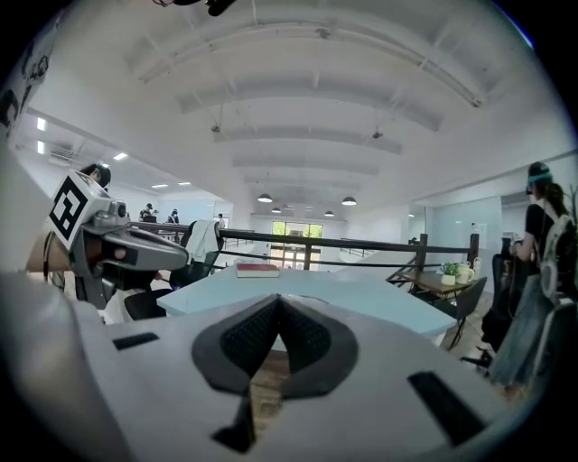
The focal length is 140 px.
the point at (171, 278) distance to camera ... 40.0 inches.
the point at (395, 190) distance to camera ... 143.2 inches.
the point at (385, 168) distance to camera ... 156.1 inches.
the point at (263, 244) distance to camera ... 283.0 inches.
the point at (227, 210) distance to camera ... 221.5 inches.
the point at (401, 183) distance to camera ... 131.1 inches.
